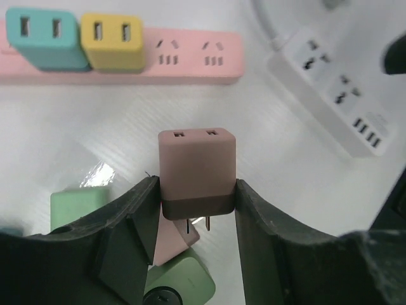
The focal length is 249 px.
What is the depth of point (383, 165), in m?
0.302
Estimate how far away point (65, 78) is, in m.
0.200
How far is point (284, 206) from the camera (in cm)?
26.9
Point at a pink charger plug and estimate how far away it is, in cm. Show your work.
Position in the image: (197, 165)
Edges: (196, 129), (200, 216)
Apparent size = sqrt((200 - 196)^2 + (216 - 129)^2) = 87 px
True size: about 4.6 cm
Depth = focal length * true size / apparent size = 249 * 4.6 / 87 = 13.2 cm
